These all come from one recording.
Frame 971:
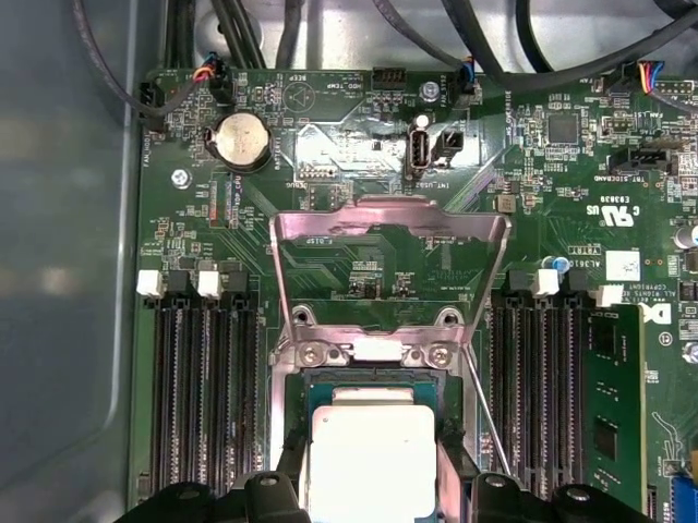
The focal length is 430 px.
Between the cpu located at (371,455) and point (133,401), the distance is 0.090 meters.
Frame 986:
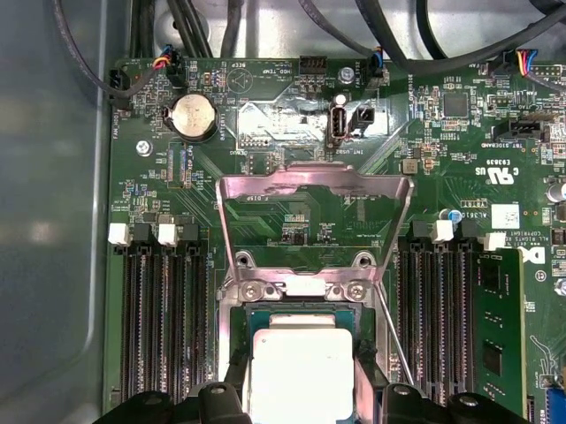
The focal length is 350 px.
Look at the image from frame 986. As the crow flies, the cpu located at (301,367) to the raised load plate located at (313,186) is 0.079 meters.
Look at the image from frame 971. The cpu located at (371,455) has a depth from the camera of 0.146 meters.
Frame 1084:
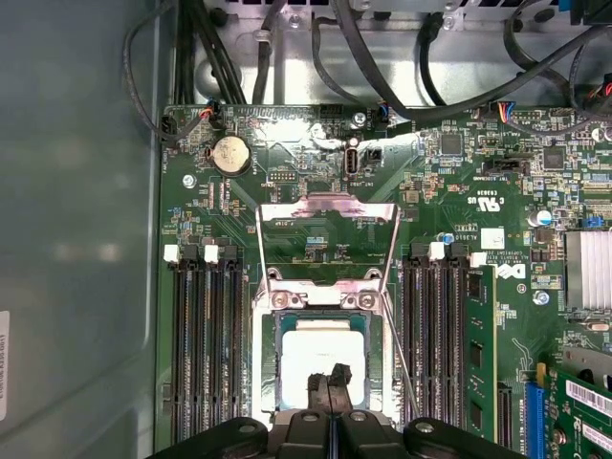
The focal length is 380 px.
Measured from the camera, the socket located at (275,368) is 0.206 meters away.
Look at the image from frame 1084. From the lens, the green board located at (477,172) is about 0.214 meters away.
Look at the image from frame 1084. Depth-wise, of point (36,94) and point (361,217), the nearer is point (36,94).
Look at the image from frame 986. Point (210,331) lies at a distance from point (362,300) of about 0.070 meters.
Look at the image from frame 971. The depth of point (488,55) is 0.139 meters.
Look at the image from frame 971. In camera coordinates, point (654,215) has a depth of 0.166 meters.
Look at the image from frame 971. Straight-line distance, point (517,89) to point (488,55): 0.026 meters.
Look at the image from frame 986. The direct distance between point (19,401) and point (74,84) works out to 0.117 meters.
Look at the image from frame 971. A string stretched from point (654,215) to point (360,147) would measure 0.118 meters.
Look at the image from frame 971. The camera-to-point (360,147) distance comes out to 0.168 meters.
